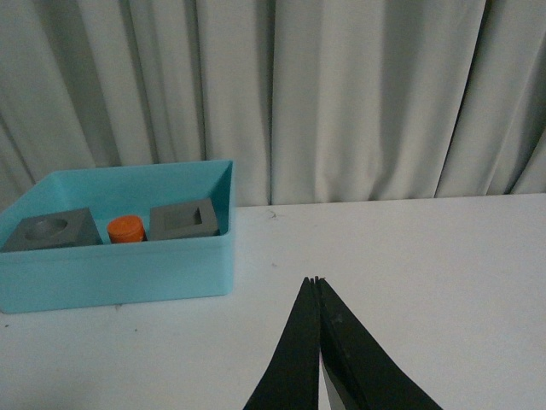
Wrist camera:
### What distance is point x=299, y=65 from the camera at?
0.504 m.

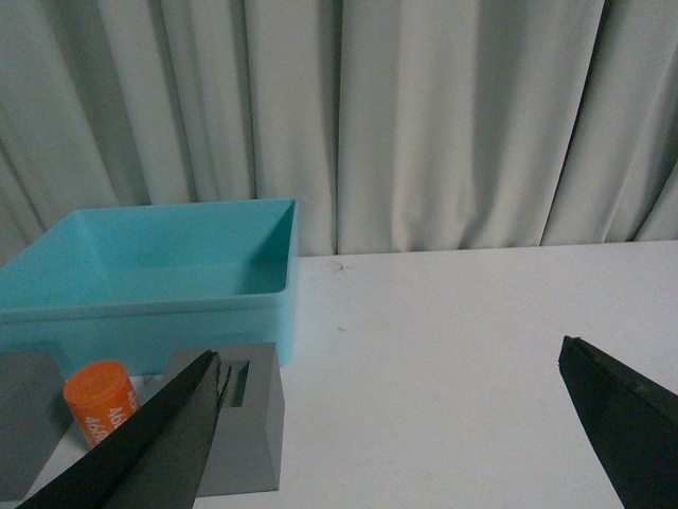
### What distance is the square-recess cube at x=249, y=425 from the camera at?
0.298 m.

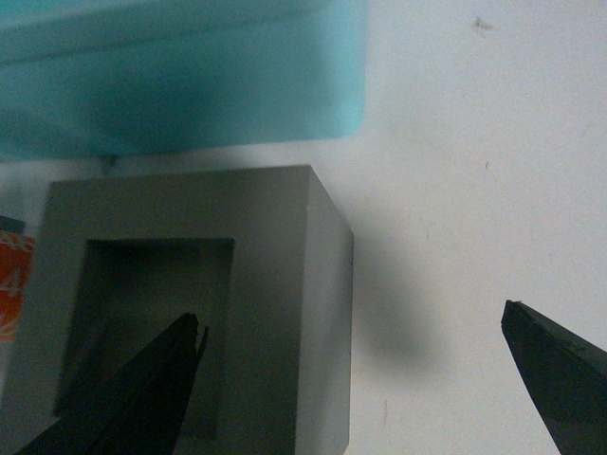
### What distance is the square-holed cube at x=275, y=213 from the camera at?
0.104 m.

